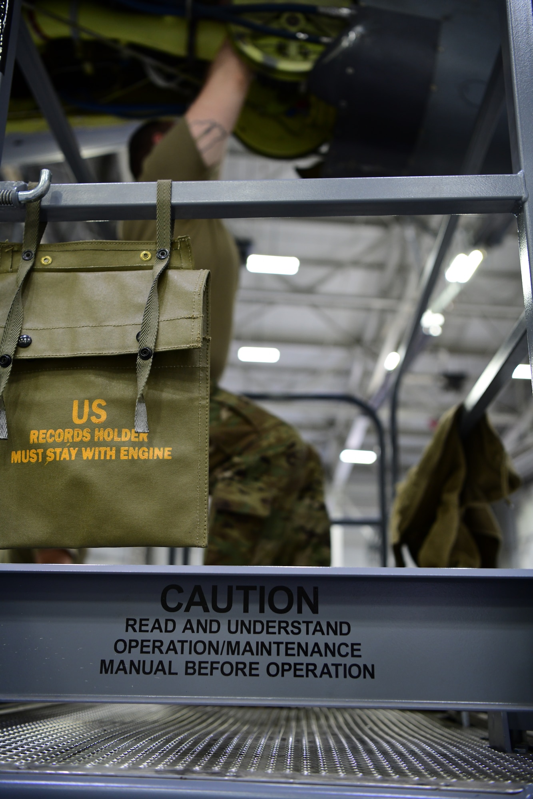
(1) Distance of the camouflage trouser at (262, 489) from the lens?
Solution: The camouflage trouser at (262, 489) is at a depth of 6.4 feet.
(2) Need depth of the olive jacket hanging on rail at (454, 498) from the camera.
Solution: The olive jacket hanging on rail at (454, 498) is at a depth of 6.5 feet.
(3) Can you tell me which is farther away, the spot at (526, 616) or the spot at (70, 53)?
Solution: Of the spot at (526, 616) and the spot at (70, 53), the more remote from the camera is the spot at (70, 53).
